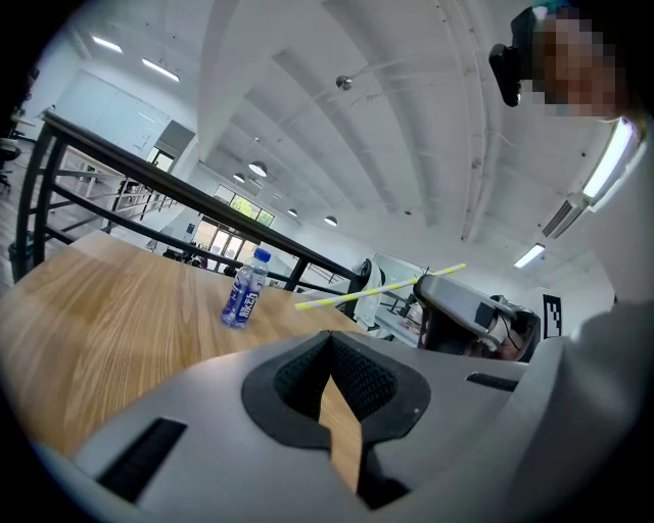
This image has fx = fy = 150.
If I'm looking through this camera, how far away is the point at (353, 253) in meters? Answer: 5.73
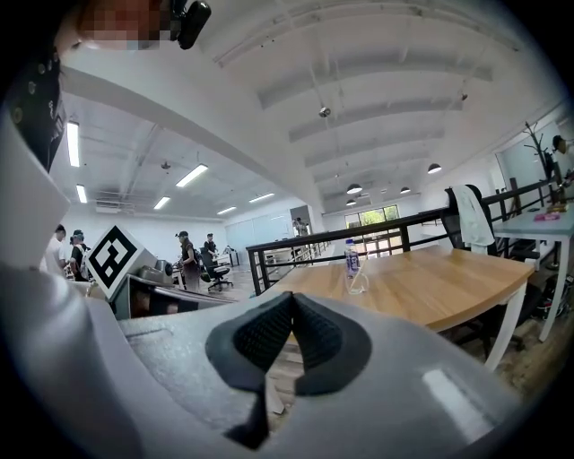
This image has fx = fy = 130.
If I'm looking through this camera, how far away is the point at (384, 155) in meters? Answer: 4.16
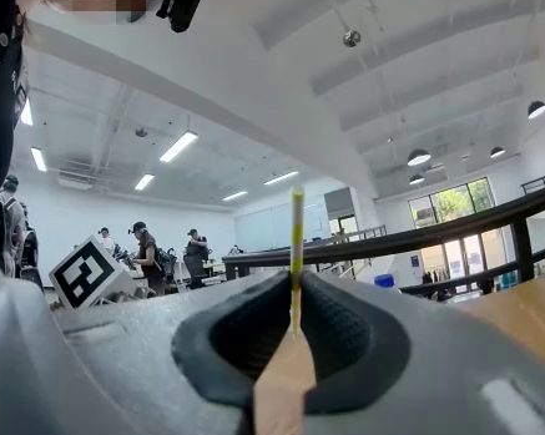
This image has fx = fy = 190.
If I'm looking through this camera, how far away is the point at (364, 116) in meters? Answer: 3.59
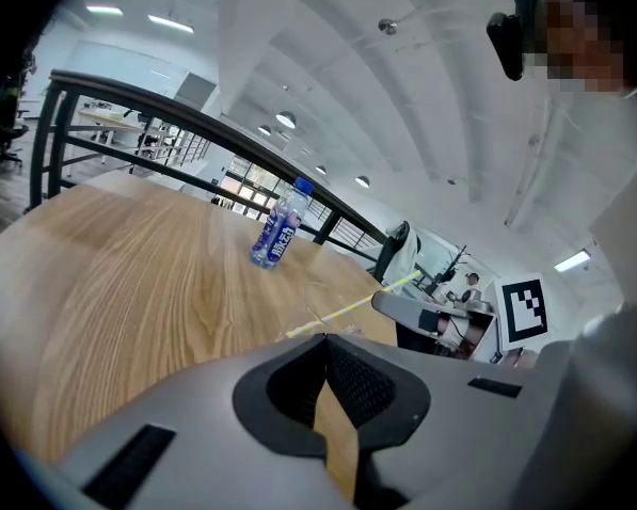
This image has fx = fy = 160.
If I'm looking through this camera, how far away is the point at (364, 289) in meters? Answer: 0.63
